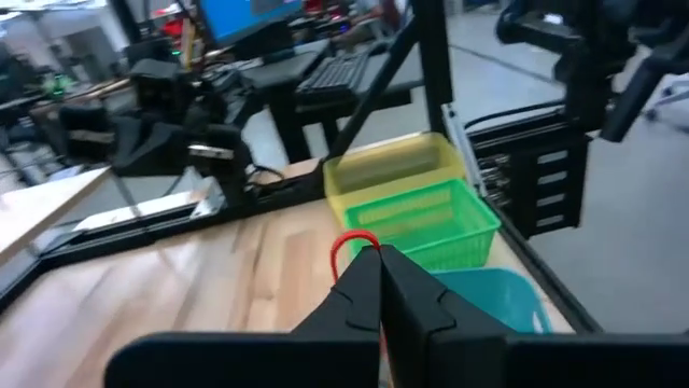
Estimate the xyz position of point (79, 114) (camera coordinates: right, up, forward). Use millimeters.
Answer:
(-282, 86, 362)

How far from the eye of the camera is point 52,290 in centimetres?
54.5

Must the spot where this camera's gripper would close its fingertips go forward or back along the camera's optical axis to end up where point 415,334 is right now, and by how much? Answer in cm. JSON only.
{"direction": "back", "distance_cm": 4.2}

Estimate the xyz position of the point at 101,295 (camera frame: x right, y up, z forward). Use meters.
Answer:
(-0.357, -0.143, 0.501)

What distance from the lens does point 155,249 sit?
1.900 feet

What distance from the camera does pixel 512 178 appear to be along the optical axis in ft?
1.907

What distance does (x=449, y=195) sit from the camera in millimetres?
436

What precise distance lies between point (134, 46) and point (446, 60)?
39.8 cm

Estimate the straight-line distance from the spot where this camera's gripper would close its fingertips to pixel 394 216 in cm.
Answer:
33.4

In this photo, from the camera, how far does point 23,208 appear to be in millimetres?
460

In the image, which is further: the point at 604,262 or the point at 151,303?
the point at 604,262

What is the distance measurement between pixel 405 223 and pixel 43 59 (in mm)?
4842

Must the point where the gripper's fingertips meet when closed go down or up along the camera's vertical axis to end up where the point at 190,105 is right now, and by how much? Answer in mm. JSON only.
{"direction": "up", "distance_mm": 127}

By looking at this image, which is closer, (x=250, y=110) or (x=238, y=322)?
(x=238, y=322)

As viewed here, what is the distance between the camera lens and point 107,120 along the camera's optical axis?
0.369 meters

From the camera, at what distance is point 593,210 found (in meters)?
1.593

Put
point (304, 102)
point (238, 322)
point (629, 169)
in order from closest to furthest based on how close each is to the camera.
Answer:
point (238, 322)
point (304, 102)
point (629, 169)

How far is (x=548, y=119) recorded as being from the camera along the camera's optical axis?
0.594 m

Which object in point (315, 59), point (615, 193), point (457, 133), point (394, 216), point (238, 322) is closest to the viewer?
point (238, 322)

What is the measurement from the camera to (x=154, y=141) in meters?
0.360

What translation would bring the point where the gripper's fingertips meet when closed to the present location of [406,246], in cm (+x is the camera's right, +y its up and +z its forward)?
(6.2, -4.1, 32.1)

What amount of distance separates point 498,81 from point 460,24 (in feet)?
8.253

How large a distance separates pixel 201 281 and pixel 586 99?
640mm

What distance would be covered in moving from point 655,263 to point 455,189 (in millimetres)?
1342

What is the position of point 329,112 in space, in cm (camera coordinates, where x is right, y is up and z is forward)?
(-4.5, 21.5, 88.9)

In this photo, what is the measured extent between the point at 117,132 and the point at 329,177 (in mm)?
267

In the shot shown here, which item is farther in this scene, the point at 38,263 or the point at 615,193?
the point at 615,193
